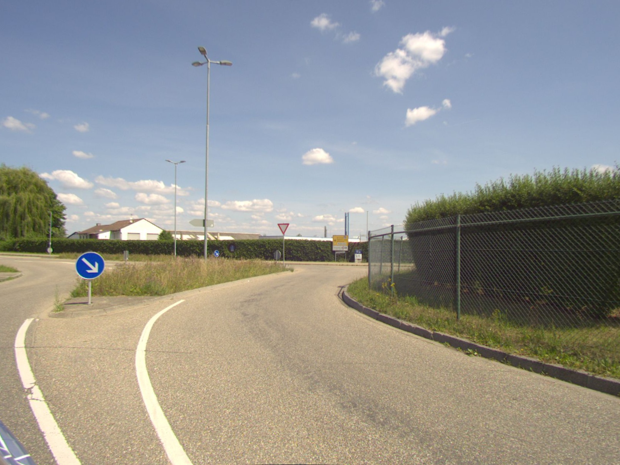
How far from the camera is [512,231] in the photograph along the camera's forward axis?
826cm

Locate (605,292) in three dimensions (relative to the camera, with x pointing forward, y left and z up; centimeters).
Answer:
(683, -509, -100)

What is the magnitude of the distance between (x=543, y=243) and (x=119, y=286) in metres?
10.6

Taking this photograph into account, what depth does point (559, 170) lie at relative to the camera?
23.6 feet

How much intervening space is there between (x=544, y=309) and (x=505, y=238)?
5.26 feet

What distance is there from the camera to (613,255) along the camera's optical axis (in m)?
6.69

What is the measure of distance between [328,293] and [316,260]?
100ft

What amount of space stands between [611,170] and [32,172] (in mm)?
92207

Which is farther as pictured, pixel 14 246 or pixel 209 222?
pixel 14 246

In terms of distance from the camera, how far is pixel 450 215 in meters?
10.0

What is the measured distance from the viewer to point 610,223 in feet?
21.4

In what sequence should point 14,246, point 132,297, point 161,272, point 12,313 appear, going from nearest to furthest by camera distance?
point 12,313 → point 132,297 → point 161,272 → point 14,246

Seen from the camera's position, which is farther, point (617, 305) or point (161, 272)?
point (161, 272)

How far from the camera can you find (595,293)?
23.0 ft

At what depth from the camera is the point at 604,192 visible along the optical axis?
6448 mm

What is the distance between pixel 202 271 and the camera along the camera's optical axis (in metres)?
14.5

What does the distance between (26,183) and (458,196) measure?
86770mm

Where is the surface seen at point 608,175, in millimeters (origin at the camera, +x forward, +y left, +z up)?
(6665, -5002, 926)

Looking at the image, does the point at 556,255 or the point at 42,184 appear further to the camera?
the point at 42,184

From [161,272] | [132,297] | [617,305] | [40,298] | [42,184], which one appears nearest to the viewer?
[617,305]

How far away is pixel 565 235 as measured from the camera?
7.36m

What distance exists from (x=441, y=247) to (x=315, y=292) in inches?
197

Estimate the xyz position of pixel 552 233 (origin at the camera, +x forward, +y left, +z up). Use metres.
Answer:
(7.52, -4.61, -0.02)
